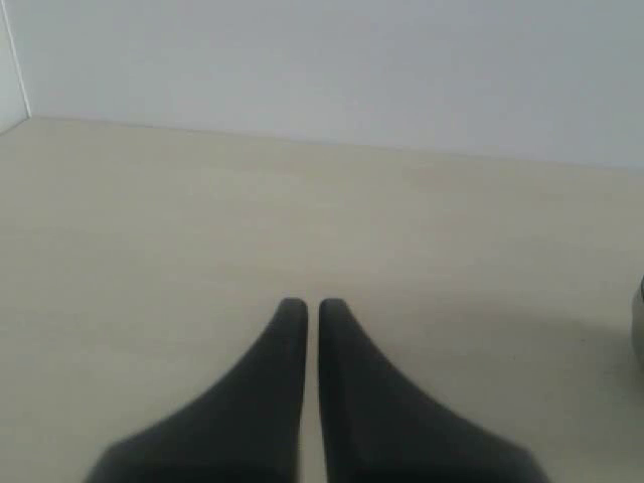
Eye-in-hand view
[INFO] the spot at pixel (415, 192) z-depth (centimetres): 57.5
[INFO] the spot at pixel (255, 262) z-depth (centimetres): 43.9
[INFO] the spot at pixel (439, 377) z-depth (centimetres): 34.1
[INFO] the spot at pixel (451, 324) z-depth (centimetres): 38.9
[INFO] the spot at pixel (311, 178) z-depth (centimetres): 58.5
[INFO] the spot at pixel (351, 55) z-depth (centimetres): 60.8
